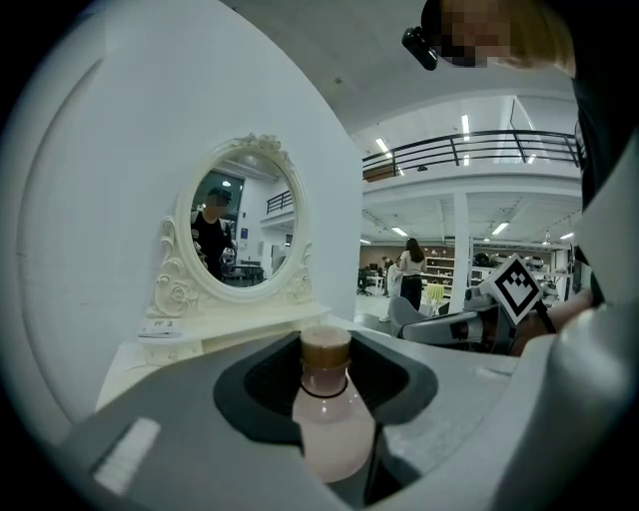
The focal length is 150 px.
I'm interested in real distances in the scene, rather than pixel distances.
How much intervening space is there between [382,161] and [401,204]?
1.076 m

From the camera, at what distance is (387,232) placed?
14.271 feet

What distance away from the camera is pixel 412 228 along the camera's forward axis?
4087mm

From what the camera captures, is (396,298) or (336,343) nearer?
(336,343)

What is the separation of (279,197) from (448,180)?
2.856m

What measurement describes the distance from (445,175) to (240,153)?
9.680ft

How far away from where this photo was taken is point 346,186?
104.5cm

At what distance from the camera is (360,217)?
1.225 meters

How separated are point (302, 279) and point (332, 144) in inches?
36.94

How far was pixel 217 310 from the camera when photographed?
18.08 inches

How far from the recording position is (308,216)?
2.407 ft

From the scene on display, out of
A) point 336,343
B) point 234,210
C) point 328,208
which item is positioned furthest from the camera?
point 328,208

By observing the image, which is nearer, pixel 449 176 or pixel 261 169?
pixel 261 169

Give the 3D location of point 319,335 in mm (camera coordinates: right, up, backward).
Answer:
(-2, -49, -89)

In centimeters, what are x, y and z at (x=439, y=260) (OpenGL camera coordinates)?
(410.2, -7.8, -448.6)

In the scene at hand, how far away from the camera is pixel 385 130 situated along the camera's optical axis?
3.182 m

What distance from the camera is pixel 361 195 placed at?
1.235 meters

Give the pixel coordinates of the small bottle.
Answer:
[328, 424]
